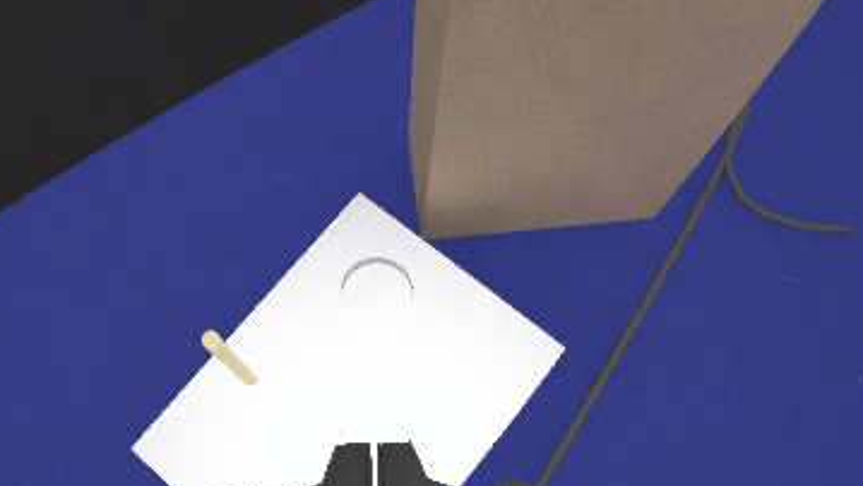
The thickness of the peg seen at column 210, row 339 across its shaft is 0.2 inches.
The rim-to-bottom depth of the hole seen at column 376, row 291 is 0.3 inches.
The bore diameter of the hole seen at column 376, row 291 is 1.0 inches.
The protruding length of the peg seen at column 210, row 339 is 2.3 inches.
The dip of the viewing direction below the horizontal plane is 70°.
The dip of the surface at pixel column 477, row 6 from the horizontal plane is 90°.
